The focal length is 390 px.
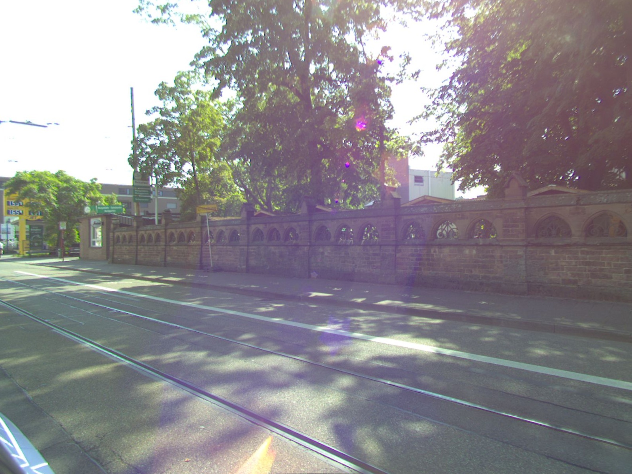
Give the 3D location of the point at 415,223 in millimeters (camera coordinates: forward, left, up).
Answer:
(11307, -2866, 379)

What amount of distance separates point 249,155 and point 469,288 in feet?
40.3

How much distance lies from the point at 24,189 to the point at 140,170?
2970 centimetres

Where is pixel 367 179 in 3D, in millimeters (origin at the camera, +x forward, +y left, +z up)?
(20388, -2681, 2886)

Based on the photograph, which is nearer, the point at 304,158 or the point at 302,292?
the point at 302,292

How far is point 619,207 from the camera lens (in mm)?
8009

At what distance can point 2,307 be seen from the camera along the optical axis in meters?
9.53

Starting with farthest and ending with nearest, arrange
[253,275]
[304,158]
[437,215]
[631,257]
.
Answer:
[304,158] > [253,275] > [437,215] > [631,257]

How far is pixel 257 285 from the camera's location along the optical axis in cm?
1329

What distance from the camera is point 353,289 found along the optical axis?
11233 mm

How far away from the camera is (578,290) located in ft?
27.6

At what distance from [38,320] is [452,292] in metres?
9.21

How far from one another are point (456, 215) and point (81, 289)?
12.2 meters

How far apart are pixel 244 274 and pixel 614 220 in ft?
40.2

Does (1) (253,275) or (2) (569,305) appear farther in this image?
(1) (253,275)

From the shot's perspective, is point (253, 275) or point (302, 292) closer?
point (302, 292)

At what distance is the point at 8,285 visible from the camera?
591 inches

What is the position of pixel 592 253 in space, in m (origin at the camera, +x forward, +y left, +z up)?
(8.30, -5.86, -0.34)

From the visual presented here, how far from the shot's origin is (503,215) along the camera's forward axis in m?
9.56

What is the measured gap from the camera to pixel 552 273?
8814 millimetres

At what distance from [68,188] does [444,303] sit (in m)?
43.3

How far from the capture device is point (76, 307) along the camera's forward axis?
942 cm

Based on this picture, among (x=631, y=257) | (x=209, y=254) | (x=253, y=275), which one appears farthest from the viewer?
(x=209, y=254)
